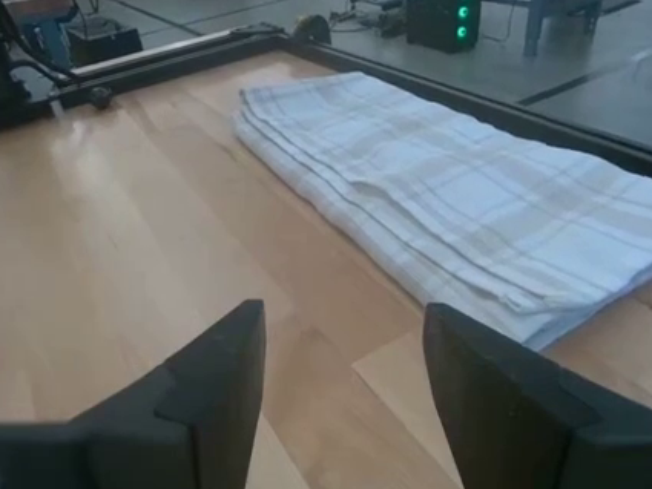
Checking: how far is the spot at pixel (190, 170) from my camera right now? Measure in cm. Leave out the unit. 43.3
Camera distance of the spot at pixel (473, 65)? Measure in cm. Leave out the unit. 333.4
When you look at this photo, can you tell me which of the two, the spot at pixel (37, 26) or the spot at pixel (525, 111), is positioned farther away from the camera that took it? spot at pixel (37, 26)
